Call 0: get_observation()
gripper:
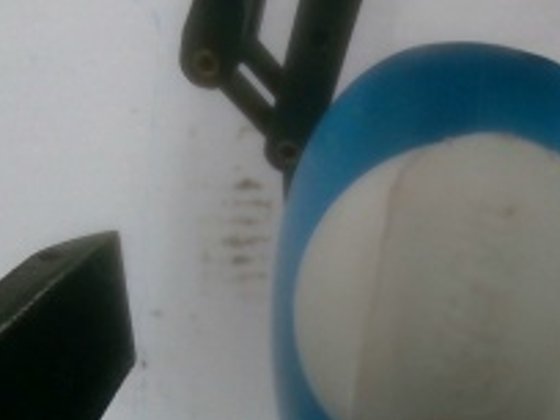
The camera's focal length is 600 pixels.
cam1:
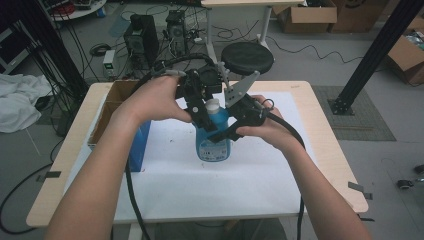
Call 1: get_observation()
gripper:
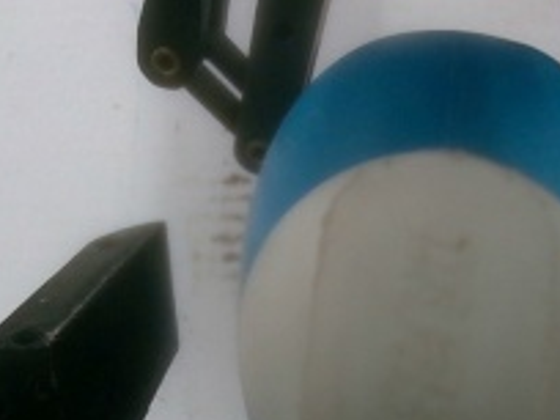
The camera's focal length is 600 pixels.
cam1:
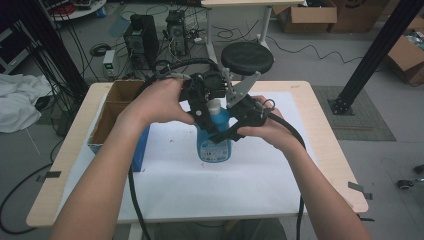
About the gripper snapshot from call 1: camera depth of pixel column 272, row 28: 82 millimeters.
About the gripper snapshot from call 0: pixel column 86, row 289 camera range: 104 millimeters.
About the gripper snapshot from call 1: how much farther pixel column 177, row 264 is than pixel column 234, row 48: 264 millimeters.
